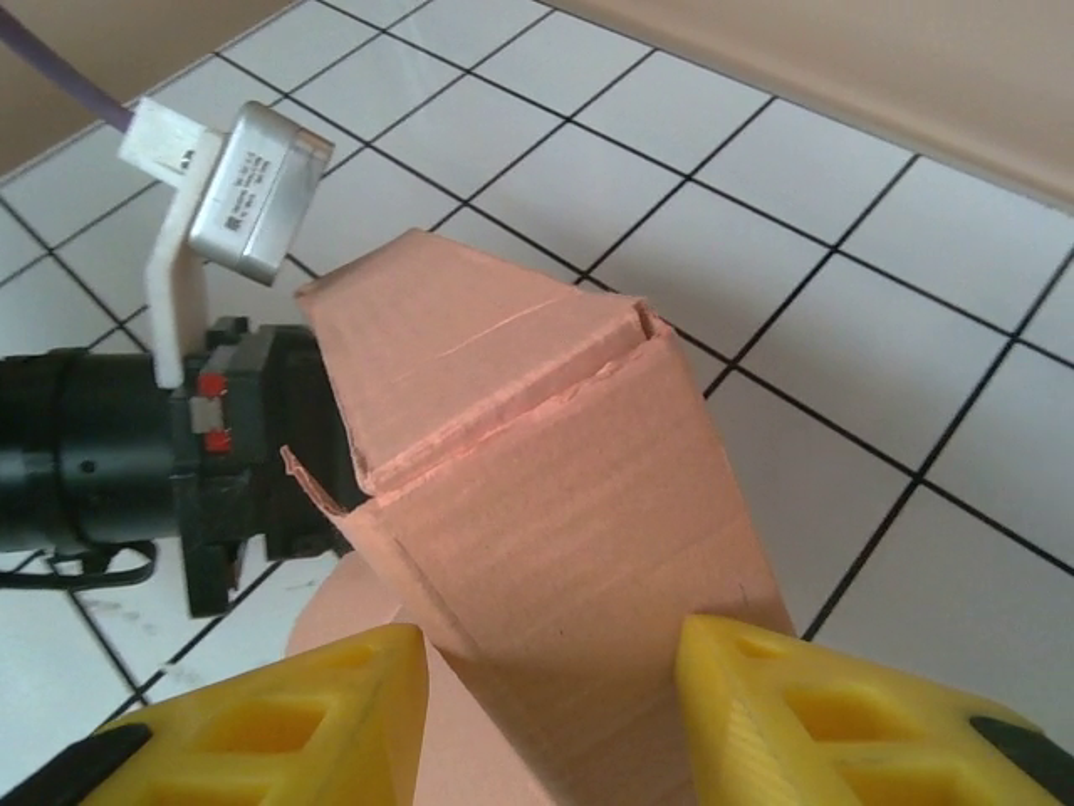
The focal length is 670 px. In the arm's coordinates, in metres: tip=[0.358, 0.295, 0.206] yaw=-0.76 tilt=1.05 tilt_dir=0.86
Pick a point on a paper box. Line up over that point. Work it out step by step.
Paper box: pixel (557, 512)
Spot straight below the gripper: (551, 654)
Offset right in the picture: about 0.002 m
Offset up in the picture: about 0.011 m
Picture right, in the arm's axes = (cos(yaw), sin(yaw)) = (cos(-0.76), sin(-0.76)) = (0.725, -0.689)
Picture up, in the arm's axes = (-sin(yaw), cos(yaw)) = (0.689, 0.725)
Move = offset right * picture right + offset up * picture up = 0.002 * (0.725, -0.689) + 0.011 * (0.689, 0.725) = (0.009, 0.007) m
Goal = tip + move = (0.358, 0.295) + (0.009, 0.007) = (0.367, 0.302) m
Distance to move = sqrt(0.009^2 + 0.007^2) = 0.011 m
Lined up before the move (within 0.02 m)? 0.011 < 0.02, so yes
